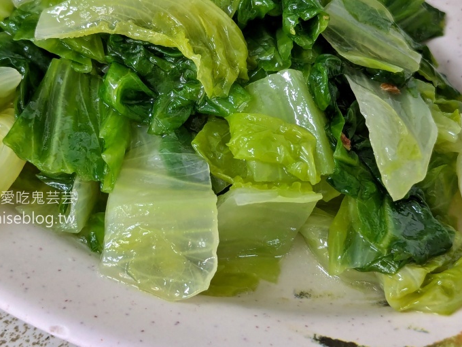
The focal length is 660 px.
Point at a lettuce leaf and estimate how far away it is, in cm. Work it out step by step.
Pixel: (157, 26)
Opposite edges: (45, 10), (247, 51)
Apparent span = √((247 − 45)² + (51 − 10)²) = 206 px
Real span ≈ 6.6 cm
Depth = focal length × real span ÷ apparent span = 660 × 6.6 ÷ 206 = 21.1 cm
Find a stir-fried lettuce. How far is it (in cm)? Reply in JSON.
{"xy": [218, 118], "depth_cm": 22.5}
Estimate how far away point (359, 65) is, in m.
0.22
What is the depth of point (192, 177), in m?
0.21
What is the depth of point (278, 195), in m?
0.21
